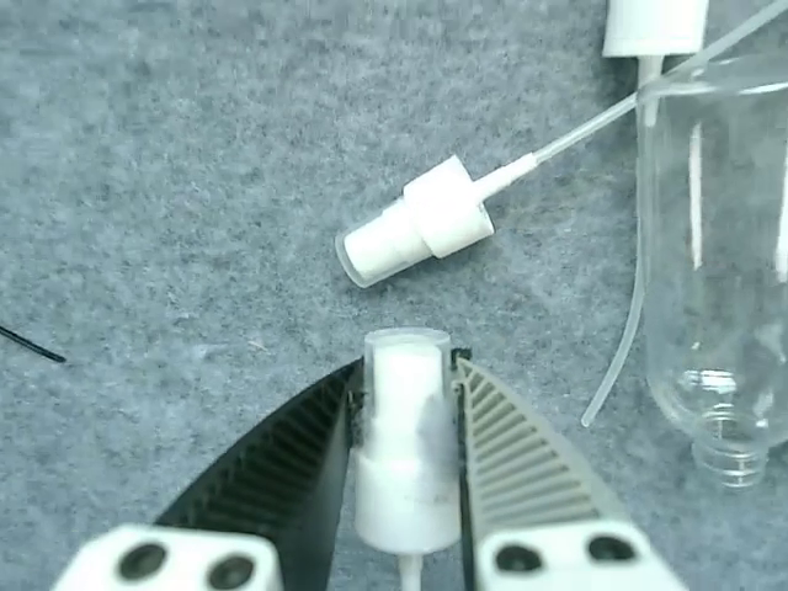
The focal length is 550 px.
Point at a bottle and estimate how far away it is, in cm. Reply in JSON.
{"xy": [712, 179], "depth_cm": 15.4}
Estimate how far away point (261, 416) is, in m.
0.185
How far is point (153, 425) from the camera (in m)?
0.189
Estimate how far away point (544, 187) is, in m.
0.158
